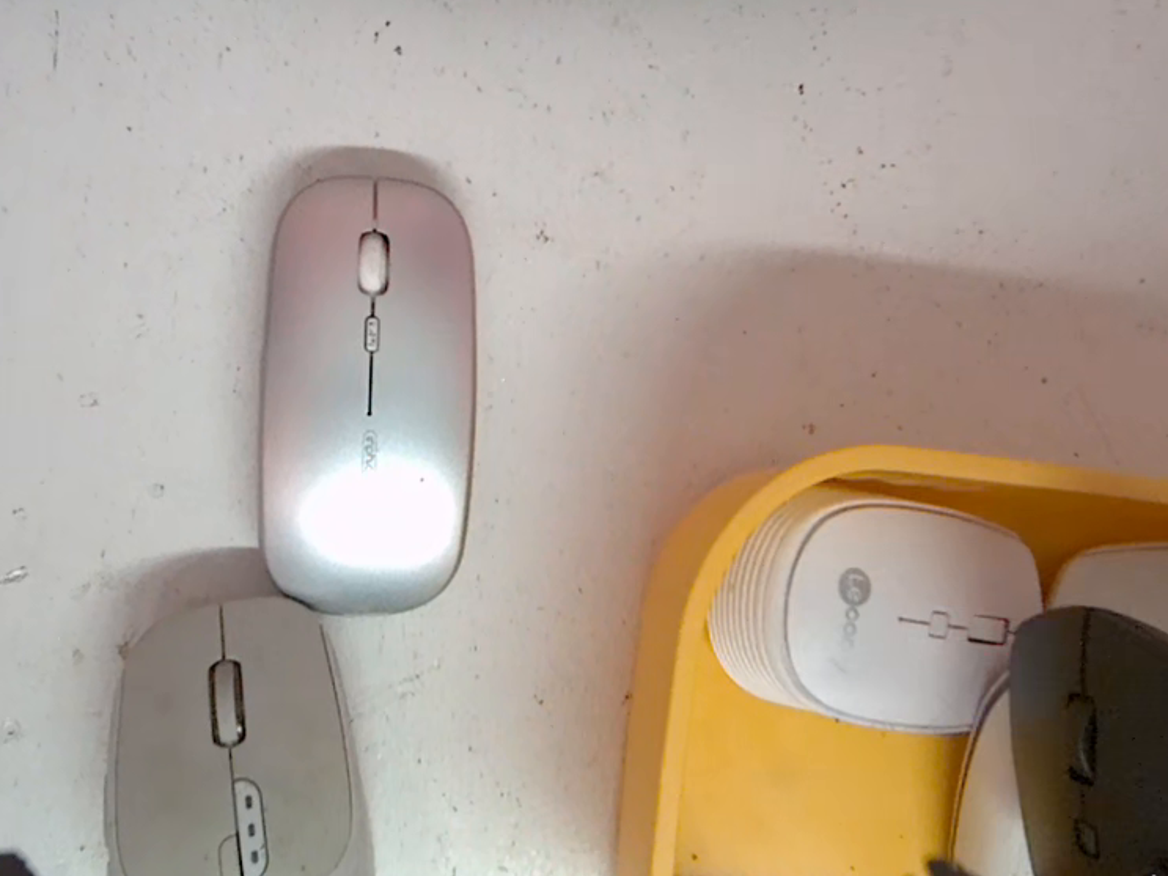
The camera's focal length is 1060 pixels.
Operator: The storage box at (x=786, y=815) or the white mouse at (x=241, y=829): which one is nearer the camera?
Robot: The white mouse.
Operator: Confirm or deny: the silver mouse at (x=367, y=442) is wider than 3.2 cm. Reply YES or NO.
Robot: YES.
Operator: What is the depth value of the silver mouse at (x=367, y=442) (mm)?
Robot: 274 mm.
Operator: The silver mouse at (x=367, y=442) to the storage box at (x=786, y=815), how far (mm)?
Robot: 162 mm.
